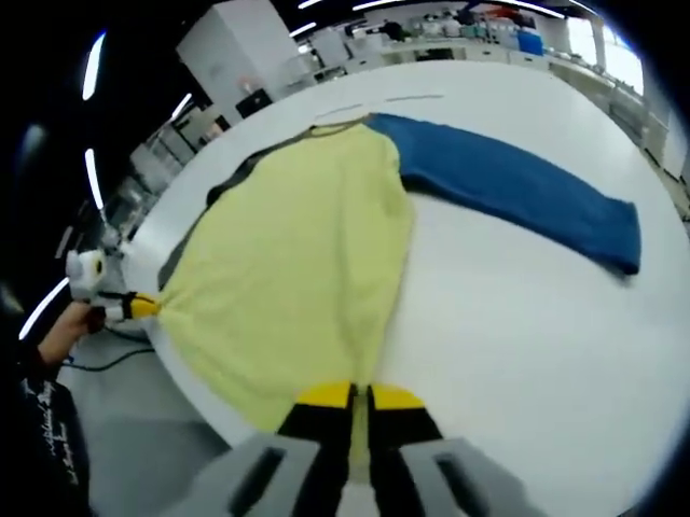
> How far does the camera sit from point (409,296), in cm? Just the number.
14.2
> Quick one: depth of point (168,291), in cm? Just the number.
26.2
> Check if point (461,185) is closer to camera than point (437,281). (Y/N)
N
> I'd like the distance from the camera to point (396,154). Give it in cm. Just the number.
21.1
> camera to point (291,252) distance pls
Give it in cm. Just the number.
20.2
